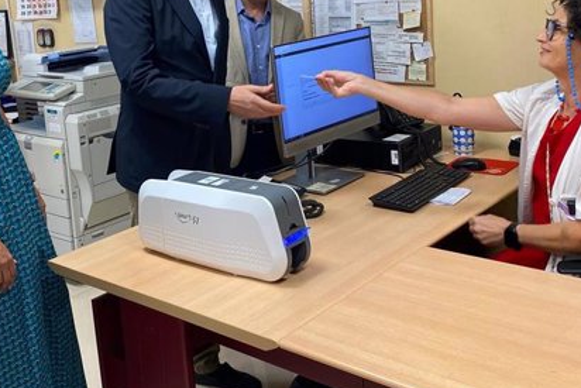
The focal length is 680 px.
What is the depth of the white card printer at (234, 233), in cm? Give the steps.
Edges: (138, 211), (310, 238)
Actual size ~ 39.8 cm
Size in the image = sqrt((310 - 138)**2 + (238 - 211)**2) = 174 px
Distance from the camera = focal length * actual size / size in the image = 680 * 39.8 / 174 = 155.5 cm
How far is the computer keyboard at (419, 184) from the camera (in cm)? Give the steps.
Edges: (369, 198), (469, 172)
Actual size ~ 31.9 cm
Size in the image = sqrt((469 - 369)**2 + (198 - 172)**2) = 103 px
Distance from the camera = focal length * actual size / size in the image = 680 * 31.9 / 103 = 210.6 cm
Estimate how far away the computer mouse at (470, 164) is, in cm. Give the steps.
Edges: (449, 164), (486, 164)
Actual size ~ 13.1 cm
Size in the image = 486 - 449 = 37 px
Distance from the camera = focal length * actual size / size in the image = 680 * 13.1 / 37 = 240.8 cm
